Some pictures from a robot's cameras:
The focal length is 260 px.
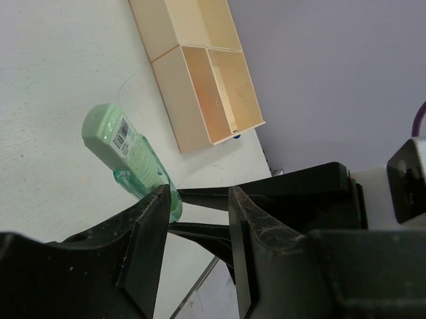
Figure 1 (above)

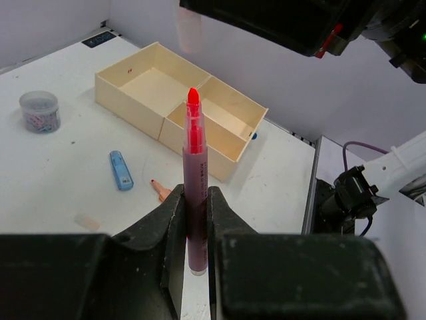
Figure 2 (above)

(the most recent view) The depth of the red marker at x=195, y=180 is 5 inches.
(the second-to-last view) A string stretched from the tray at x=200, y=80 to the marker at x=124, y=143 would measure 15 inches.
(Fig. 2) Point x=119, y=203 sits 18 inches from the camera.
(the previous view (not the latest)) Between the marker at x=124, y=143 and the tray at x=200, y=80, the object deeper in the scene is the tray.
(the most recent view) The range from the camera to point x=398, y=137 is 28 inches.
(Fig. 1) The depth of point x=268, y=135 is 30 inches.
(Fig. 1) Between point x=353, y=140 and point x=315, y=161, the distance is 4 inches.
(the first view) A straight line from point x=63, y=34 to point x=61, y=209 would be 9 inches long.
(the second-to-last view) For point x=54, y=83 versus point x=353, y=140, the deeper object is point x=353, y=140.
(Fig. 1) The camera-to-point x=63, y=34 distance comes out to 13 inches.
